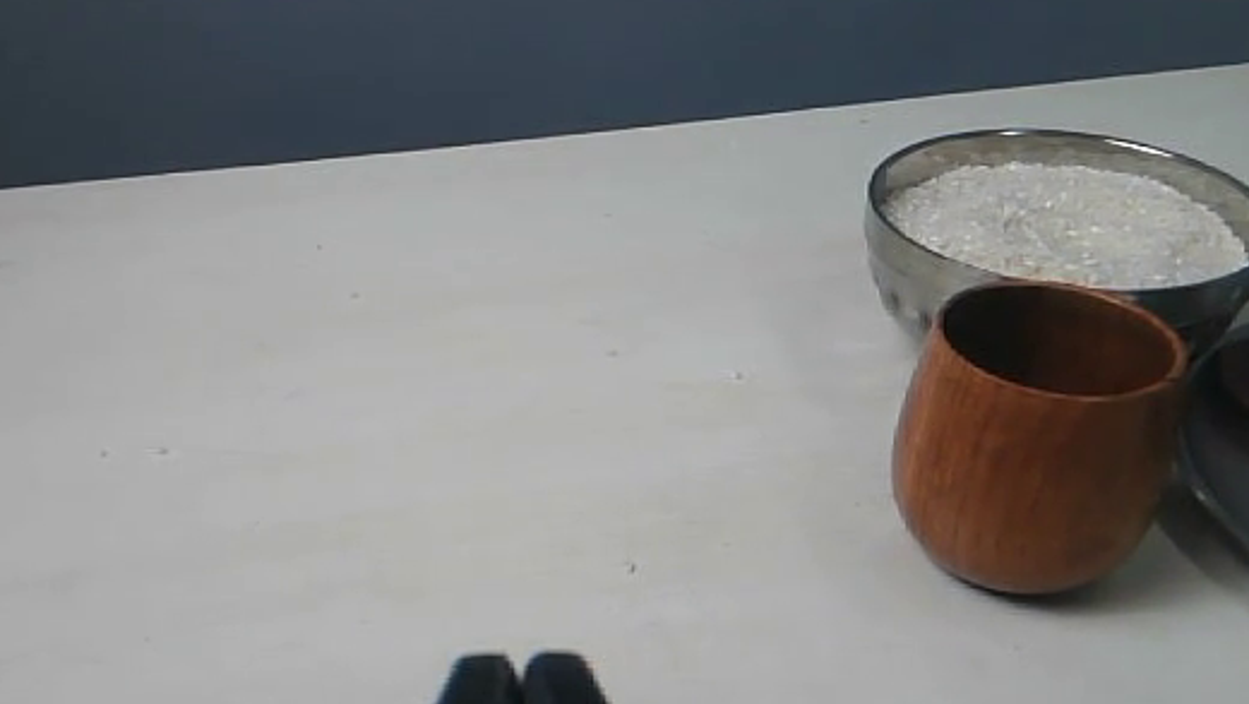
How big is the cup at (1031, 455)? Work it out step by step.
Physical span ~ 9.4 cm
Opposite edges: (1002, 592), (1069, 287)
Span in the image = sqrt((1069 - 1002)**2 + (592 - 287)**2) = 312 px
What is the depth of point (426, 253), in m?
0.561
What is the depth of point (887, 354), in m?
0.474
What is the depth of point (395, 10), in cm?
85.3
